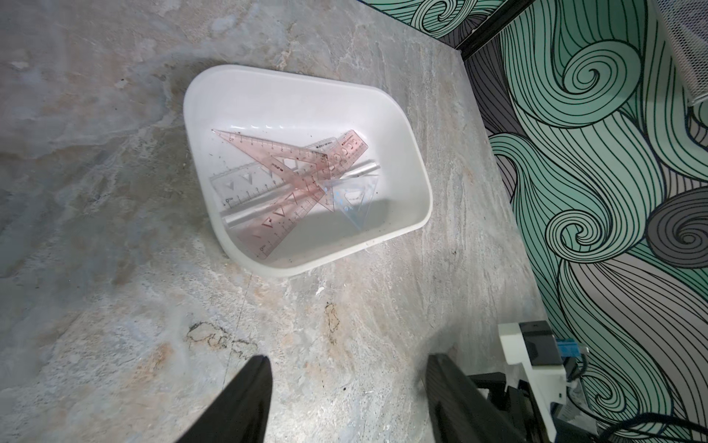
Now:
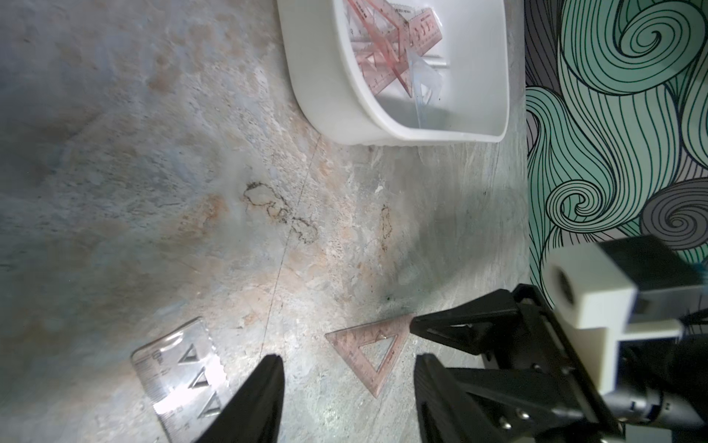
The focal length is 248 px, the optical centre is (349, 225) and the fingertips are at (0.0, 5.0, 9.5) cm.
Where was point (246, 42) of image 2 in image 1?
[185, 225]
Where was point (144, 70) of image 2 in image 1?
[110, 275]
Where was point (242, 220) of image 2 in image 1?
[186, 357]
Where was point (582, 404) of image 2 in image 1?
out of view
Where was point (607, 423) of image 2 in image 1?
out of view
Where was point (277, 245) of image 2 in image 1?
[218, 368]
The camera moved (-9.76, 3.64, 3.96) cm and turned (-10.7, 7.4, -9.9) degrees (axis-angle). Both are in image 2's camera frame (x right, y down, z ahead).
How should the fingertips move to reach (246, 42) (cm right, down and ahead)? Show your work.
Same point in image 1: (185, 225)
Lens distortion: small
Without the rotation = (185, 225) rotated by (10.7, -7.4, 9.9) degrees = (135, 140)
Disparity in x = 135 - 246 = -111 px
Pixels from centre = 135 - 349 = -214 px
Depth = (focal length * move right - pixels from centre * move ahead) / disparity = (248 * (-9.76) - (-214) * 3.96) / (-111) = (-2420.48 - (-847.44)) / (-111) = -1573.04 / (-111) = 14.2 cm
Right of the camera: about -5.8 cm
Down from the camera: about -9.8 cm
Offset = (right, down, depth) - fingertips = (-5.8, -9.8, 14.2) - (0.0, 5.0, 9.5) = (-5.8, -14.8, 4.7) cm
Between the fingers? no
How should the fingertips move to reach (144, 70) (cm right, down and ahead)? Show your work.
Same point in image 1: (110, 275)
Lens distortion: small, but non-square pixels can throw off triangulation
Estimated depth: about 11.2 cm
Right of the camera: about -9.2 cm
Down from the camera: about -6.6 cm
Offset = (right, down, depth) - fingertips = (-9.2, -6.6, 11.2) - (0.0, 5.0, 9.5) = (-9.2, -11.6, 1.7) cm
Between the fingers? no
